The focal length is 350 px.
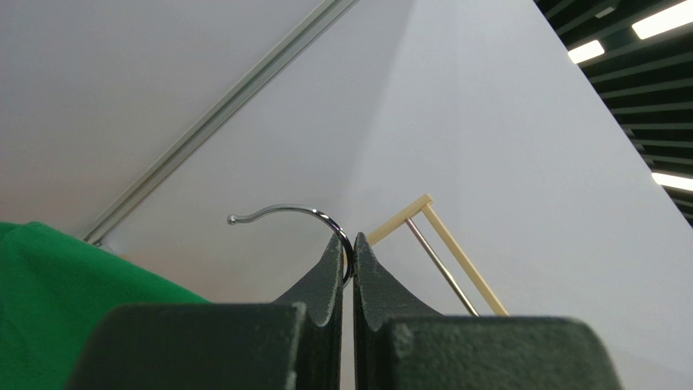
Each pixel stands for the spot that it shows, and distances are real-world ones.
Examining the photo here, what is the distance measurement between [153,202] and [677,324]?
1065 millimetres

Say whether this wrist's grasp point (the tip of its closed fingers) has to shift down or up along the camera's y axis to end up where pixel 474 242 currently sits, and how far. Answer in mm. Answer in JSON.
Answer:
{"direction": "down", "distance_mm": 66}

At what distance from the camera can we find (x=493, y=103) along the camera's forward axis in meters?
0.627

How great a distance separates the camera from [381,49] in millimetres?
632

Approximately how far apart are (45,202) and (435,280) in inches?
31.39

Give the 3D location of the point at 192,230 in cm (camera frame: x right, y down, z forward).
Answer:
(-33.7, 6.8, 74.1)

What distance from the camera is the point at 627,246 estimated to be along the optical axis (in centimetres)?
64.4

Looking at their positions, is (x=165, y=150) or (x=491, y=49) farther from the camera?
(x=165, y=150)

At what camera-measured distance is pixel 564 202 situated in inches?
25.32

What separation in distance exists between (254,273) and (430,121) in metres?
0.470

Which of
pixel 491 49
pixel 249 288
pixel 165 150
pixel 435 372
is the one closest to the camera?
pixel 435 372

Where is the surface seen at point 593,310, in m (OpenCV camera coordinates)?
(0.466, 0.217, 0.670)

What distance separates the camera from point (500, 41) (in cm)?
61.1

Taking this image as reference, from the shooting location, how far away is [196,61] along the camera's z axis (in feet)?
2.034

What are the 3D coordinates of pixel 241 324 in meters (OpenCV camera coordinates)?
(-0.010, 0.012, 0.033)

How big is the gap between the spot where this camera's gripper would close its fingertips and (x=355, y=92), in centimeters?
54.5

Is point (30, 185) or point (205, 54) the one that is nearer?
point (205, 54)

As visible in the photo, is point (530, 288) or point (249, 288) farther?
point (249, 288)

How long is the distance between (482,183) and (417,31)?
0.984 ft

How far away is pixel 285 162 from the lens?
688 millimetres

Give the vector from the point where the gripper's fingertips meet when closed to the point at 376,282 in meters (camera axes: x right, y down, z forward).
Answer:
(0.007, 0.004, -0.054)

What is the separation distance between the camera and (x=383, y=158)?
66.5 cm

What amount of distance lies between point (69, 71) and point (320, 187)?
1.633ft

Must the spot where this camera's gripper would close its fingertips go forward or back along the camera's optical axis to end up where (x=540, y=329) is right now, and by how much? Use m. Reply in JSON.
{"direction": "back", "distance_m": 0.116}

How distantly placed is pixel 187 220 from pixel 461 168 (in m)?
0.566

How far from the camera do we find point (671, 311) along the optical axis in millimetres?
655

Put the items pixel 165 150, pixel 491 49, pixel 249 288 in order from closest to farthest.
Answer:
pixel 491 49 → pixel 165 150 → pixel 249 288
